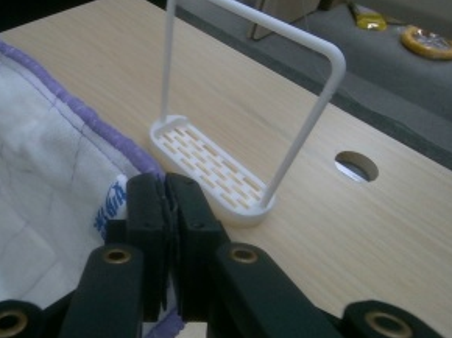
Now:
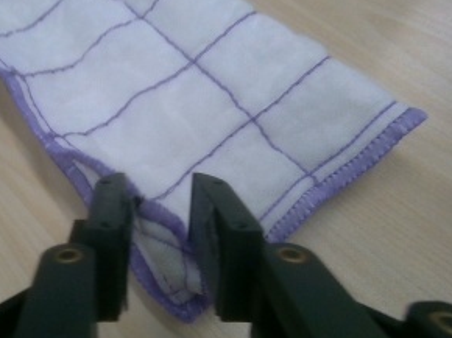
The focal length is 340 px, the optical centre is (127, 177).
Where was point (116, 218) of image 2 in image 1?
on the gripper
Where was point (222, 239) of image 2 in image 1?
on the gripper
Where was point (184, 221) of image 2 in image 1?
out of view
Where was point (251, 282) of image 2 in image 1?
on the gripper
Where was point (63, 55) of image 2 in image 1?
hidden
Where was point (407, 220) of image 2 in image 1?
out of view
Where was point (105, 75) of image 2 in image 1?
hidden
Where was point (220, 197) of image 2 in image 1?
on the gripper
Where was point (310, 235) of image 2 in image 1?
out of view
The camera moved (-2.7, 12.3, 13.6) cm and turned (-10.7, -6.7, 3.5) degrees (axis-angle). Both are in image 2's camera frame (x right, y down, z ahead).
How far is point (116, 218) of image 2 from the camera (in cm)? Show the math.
Match in image 1: it moves with the camera, so can't triangulate
Estimated depth ~ 7.7 cm
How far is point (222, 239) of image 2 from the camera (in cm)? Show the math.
Match in image 1: it moves with the camera, so can't triangulate
Estimated depth ~ 7.4 cm
